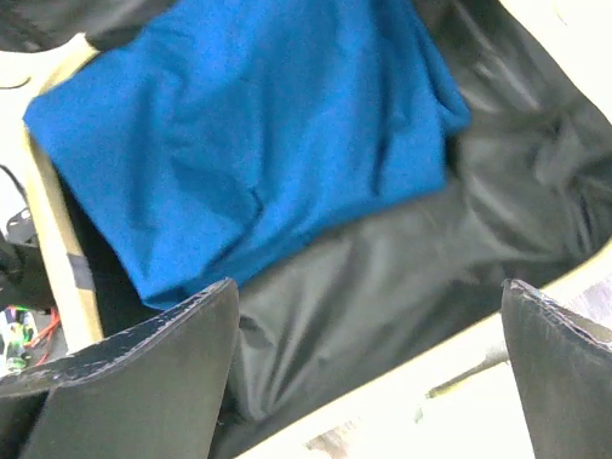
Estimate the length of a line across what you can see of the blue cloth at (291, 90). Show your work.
Physical size ≈ 32.0 cm
Edge pixels: (75, 195), (424, 27)
Apparent size = √((424 - 75)² + (195 - 27)²) = 387 px
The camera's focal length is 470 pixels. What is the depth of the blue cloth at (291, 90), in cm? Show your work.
Distance from the camera = focal length × physical size / apparent size = 470 × 32.0 / 387 = 38.9 cm
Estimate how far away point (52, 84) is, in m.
0.425
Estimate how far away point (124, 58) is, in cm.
40.5
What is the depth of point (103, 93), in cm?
39.2
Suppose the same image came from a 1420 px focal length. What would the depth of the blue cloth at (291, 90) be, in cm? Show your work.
Distance from the camera = focal length × physical size / apparent size = 1420 × 32.0 / 387 = 117.4 cm
